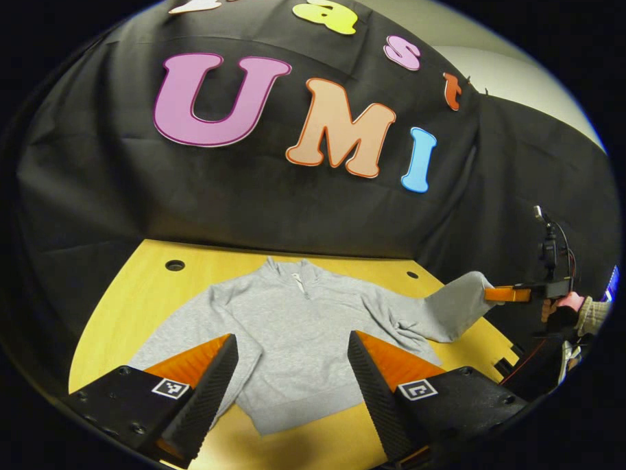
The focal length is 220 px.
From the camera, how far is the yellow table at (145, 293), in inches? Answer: 13.7
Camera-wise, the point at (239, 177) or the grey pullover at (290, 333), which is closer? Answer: grey pullover at (290, 333)
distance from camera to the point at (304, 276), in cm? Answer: 59.7
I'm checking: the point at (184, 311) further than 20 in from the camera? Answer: No
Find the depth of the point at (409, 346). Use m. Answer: 0.397
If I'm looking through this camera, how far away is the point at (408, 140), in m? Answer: 0.654
